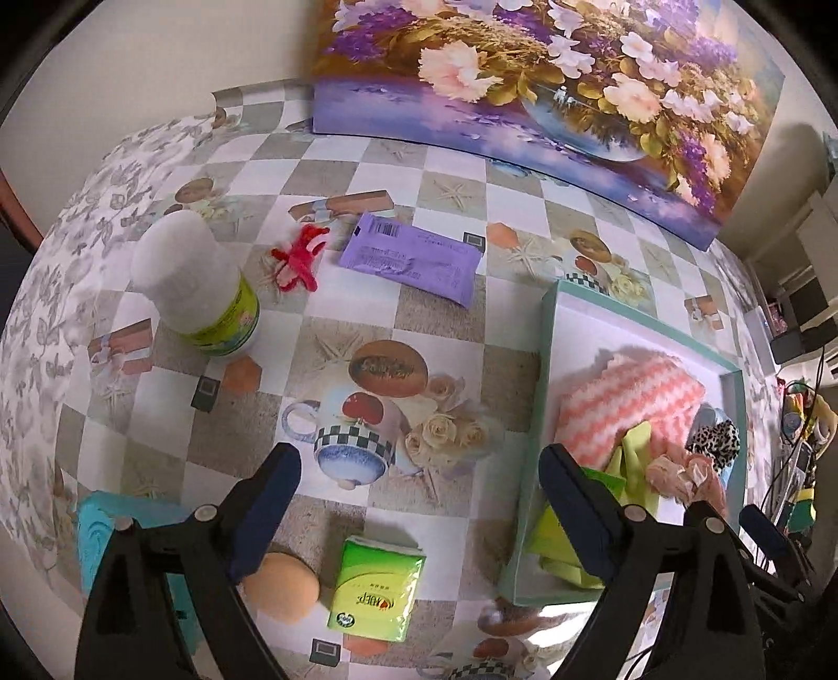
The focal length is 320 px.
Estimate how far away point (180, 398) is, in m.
0.190
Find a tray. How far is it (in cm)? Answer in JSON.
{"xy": [545, 366], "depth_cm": 20.5}
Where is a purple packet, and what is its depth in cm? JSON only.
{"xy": [414, 257], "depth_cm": 23.5}
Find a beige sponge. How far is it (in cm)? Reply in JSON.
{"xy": [283, 589], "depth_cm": 14.7}
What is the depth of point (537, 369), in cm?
23.2
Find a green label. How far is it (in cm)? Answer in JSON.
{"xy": [226, 326], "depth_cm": 16.8}
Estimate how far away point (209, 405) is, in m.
0.193
